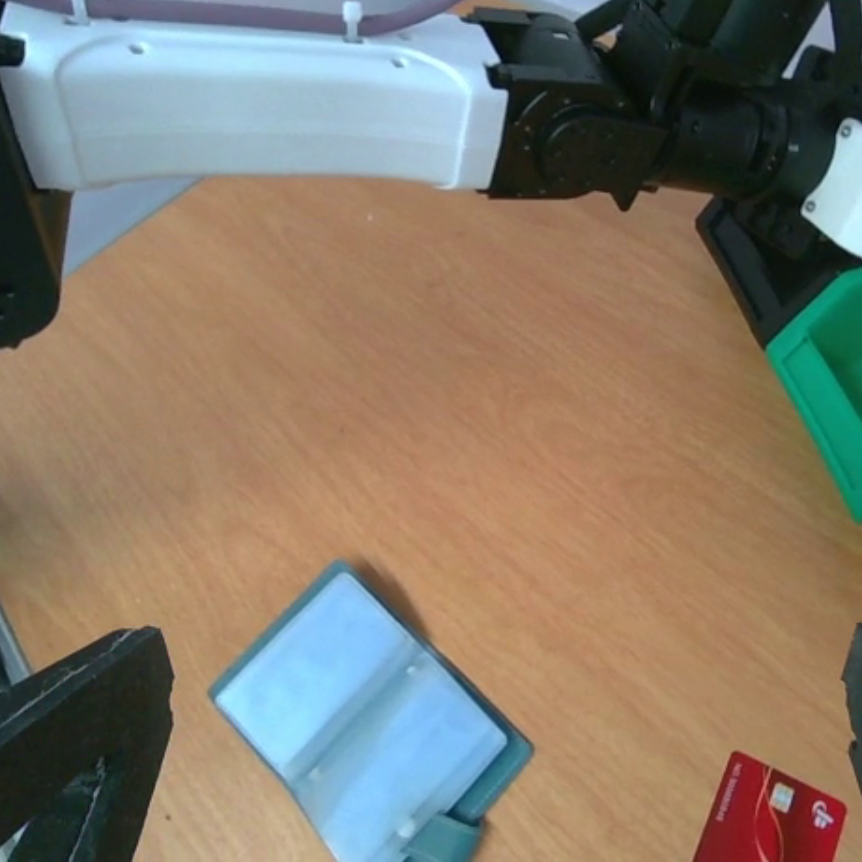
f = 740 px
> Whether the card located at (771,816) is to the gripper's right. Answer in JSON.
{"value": true}
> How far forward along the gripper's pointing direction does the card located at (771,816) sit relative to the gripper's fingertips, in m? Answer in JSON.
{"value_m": 0.151}
